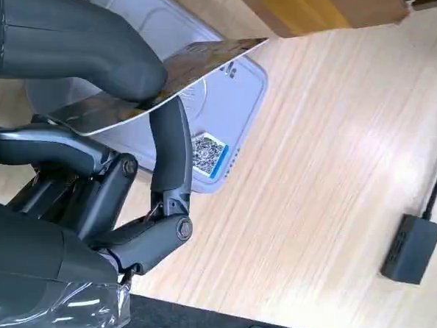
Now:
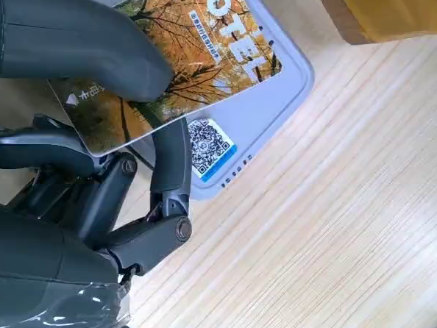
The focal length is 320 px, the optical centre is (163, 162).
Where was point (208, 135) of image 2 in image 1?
[206, 145]
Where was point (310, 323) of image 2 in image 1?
[312, 252]
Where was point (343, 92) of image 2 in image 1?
[287, 75]
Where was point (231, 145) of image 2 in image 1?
[224, 146]
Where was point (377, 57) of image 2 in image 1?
[303, 43]
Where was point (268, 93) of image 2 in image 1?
[239, 99]
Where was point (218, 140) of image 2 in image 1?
[214, 146]
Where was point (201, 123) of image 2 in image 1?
[199, 137]
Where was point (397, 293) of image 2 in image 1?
[365, 207]
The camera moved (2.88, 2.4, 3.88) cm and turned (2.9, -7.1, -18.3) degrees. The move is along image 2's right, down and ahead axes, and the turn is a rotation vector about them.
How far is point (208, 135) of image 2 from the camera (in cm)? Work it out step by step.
In image 1: (206, 145)
Lens distortion: small
Without the rotation = (206, 145) rotated by (-2.9, 7.1, 18.3) degrees = (247, 182)
Parallax in y = 182 - 135 = 47 px
Pixels from centre = 182 - 162 = 20 px
Depth = (focal length * move down - pixels from centre * move ahead) / parallax = (320 * 2.4 - 20 * 3.88) / 47 = (768 - 77.6) / 47 = 690.4 / 47 = 14.7 cm
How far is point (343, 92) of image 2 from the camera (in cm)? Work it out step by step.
In image 1: (287, 75)
Lens distortion: small
Without the rotation = (287, 75) rotated by (-2.9, 7.1, 18.3) degrees = (353, 139)
Parallax in y = 139 - 92 = 47 px
Pixels from centre = 139 - 162 = -23 px
Depth = (focal length * move down - pixels from centre * move ahead) / parallax = (320 * 2.4 - (-23) * 3.88) / 47 = (768 - (-89.24)) / 47 = 857.24 / 47 = 18.2 cm
